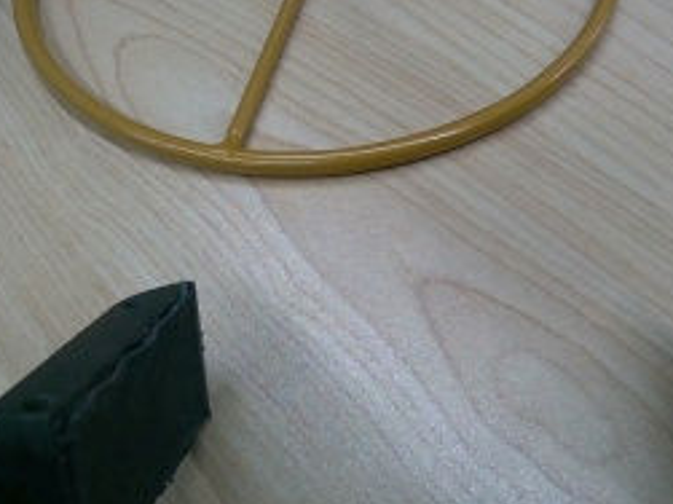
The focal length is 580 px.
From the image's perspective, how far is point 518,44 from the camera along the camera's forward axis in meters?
0.14

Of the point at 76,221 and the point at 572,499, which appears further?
the point at 76,221

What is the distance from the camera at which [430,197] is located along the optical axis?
118 millimetres

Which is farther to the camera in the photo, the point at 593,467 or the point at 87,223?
the point at 87,223

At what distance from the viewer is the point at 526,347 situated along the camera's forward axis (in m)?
0.10

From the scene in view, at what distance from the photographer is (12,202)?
5.01 inches

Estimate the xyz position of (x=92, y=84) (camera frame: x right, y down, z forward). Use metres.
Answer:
(-0.056, -0.039, 0.143)

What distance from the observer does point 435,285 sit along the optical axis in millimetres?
108

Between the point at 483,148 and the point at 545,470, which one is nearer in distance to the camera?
the point at 545,470

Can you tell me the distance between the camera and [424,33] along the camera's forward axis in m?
0.14

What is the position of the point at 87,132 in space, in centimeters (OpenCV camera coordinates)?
(-5.4, -2.6, 13.5)

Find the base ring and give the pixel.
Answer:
(371,156)

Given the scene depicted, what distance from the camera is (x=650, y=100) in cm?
12.5

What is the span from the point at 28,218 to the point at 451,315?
0.285 feet

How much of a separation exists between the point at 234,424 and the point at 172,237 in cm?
4.1

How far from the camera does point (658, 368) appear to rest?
0.312 ft

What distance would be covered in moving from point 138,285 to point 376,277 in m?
0.04

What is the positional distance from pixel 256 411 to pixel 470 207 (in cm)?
5.6
